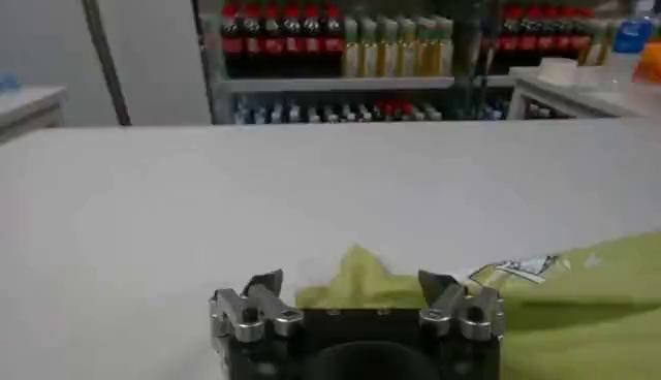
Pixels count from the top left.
Q1. Please report the distance between the lens and the spot at pixel column 166, row 181.
A. 65 centimetres
B. 45 centimetres
A1. B

Q2. How far is the spot at pixel column 539, row 112 located from the spot at pixel column 166, row 181?
A. 153 centimetres
B. 77 centimetres
A2. A

Q3. The spot at pixel column 187, row 61 farther than the spot at pixel column 423, row 240 by?
A. 141 centimetres
B. 587 centimetres
C. 288 centimetres
D. 69 centimetres
A3. A

Q4. Work out how far the spot at pixel column 105, row 230 is from the spot at pixel column 187, row 61.
A. 165 centimetres
B. 96 centimetres
A4. A

Q5. Which of the spot at pixel column 348, row 84 and the spot at pixel column 105, row 230 is at the front, depth-wise?
A. the spot at pixel column 105, row 230
B. the spot at pixel column 348, row 84
A5. A

Q6. In the actual world, the spot at pixel column 348, row 84 is how far from the spot at pixel column 12, row 287?
A. 222 centimetres
B. 32 centimetres
C. 117 centimetres
D. 62 centimetres
A6. C

Q7. How much farther from the viewer is the spot at pixel column 539, row 112 than the spot at pixel column 12, row 287?
A. 295 centimetres
B. 185 centimetres
C. 116 centimetres
A7. C

